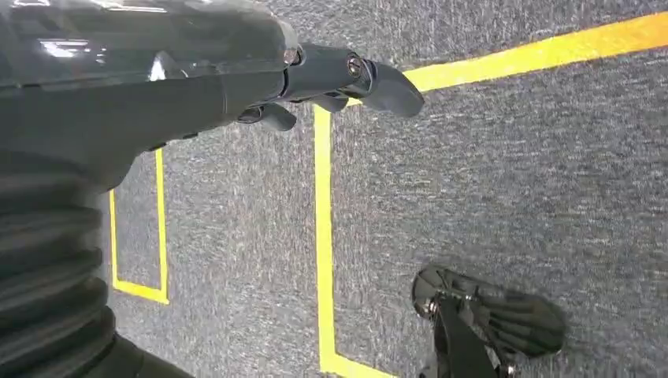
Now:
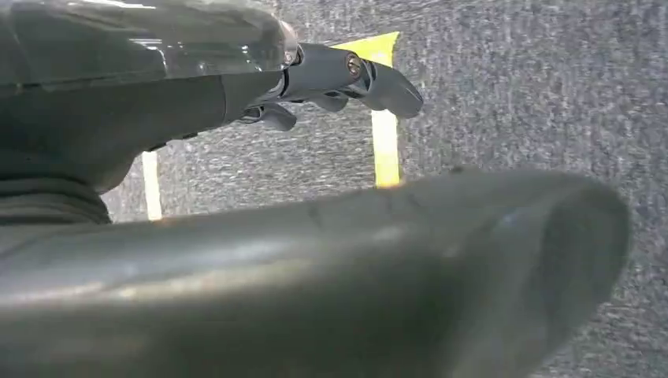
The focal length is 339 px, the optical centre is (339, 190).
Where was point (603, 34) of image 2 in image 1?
out of view
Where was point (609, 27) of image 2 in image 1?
out of view
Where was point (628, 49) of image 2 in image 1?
out of view
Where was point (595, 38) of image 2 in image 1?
out of view
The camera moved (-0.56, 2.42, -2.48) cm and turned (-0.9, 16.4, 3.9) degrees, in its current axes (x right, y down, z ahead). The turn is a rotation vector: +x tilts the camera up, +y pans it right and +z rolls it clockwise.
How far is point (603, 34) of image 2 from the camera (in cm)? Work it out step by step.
Match in image 1: out of view, so can't triangulate
Depth by eye ≈ 34.4 cm
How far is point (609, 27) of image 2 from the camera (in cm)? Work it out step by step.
Match in image 1: out of view, so can't triangulate
Depth by eye ≈ 34.2 cm
